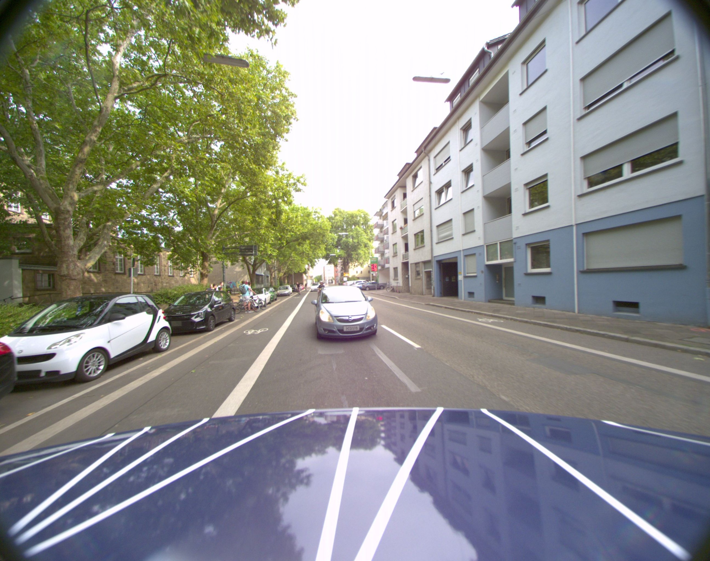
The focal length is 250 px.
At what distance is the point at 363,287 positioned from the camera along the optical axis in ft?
145

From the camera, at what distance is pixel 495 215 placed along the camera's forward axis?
14.5 meters

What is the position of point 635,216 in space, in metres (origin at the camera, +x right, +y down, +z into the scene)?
(8.43, -2.01, 7.54)

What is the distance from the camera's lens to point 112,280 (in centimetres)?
2891

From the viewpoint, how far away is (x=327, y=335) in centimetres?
622

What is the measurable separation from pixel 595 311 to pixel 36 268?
1472 inches

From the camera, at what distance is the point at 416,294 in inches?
959

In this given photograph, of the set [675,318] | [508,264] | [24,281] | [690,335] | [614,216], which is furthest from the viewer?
[24,281]

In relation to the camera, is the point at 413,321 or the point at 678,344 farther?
the point at 413,321

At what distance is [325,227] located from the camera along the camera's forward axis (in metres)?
34.2

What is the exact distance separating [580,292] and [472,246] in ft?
22.4

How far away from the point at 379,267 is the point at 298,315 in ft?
153

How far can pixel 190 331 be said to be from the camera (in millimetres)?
8317

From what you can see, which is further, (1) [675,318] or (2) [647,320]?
(2) [647,320]

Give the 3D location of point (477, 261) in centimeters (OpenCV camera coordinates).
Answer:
(728, -131, 1507)

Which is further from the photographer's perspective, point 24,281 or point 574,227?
point 24,281

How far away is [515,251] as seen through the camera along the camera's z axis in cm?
1209

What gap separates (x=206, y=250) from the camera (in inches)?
772

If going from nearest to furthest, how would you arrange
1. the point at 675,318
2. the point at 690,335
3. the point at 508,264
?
the point at 690,335 < the point at 675,318 < the point at 508,264

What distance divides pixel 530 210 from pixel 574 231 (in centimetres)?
255

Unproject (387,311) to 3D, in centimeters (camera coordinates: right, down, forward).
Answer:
(177, 156, 1405)

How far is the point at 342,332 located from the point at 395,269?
83.2 feet

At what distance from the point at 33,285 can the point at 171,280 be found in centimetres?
2014
